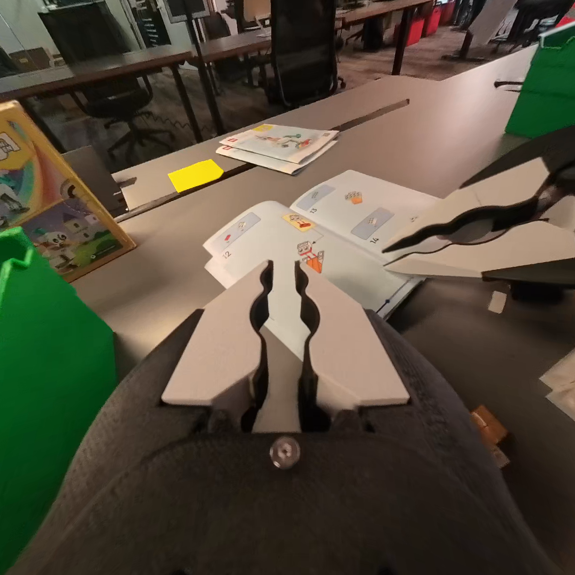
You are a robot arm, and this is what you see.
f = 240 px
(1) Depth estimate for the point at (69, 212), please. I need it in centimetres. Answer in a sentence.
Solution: The point at (69, 212) sits about 23.0 cm away.
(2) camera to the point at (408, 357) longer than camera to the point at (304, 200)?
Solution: no
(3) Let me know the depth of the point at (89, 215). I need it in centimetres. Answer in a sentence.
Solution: It's 24.2 cm away.
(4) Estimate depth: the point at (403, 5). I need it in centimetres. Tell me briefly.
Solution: Roughly 212.9 cm.
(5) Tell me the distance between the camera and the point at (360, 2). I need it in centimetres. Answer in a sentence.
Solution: It's 224.2 cm away.
